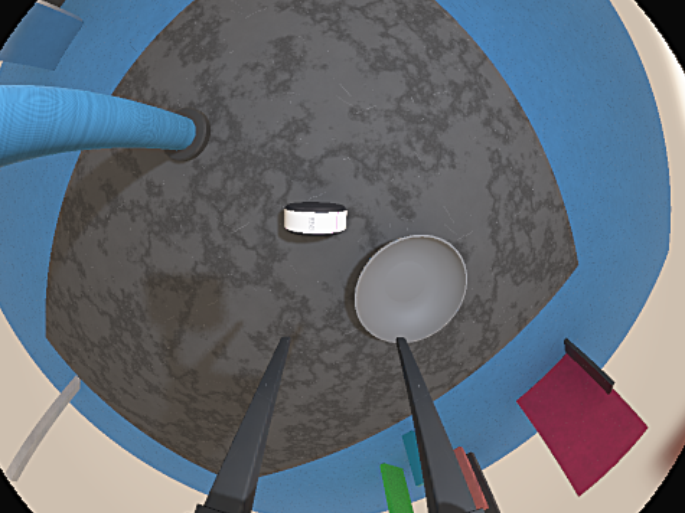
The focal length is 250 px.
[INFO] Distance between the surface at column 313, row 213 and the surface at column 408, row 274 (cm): 21 cm
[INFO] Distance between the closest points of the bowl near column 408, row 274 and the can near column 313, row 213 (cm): 6 cm
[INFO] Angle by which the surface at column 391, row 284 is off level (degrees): 0 degrees
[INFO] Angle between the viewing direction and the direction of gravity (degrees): 19 degrees
